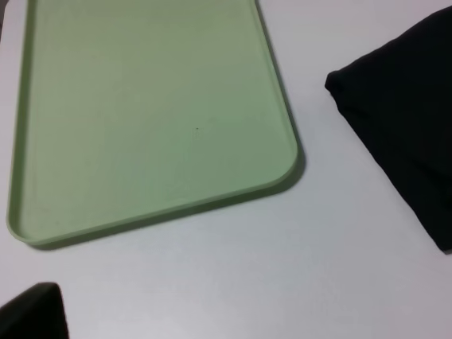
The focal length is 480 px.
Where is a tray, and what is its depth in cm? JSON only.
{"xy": [146, 112], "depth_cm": 47.8}
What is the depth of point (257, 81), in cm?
47.3
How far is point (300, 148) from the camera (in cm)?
43.0
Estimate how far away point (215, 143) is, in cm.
44.5
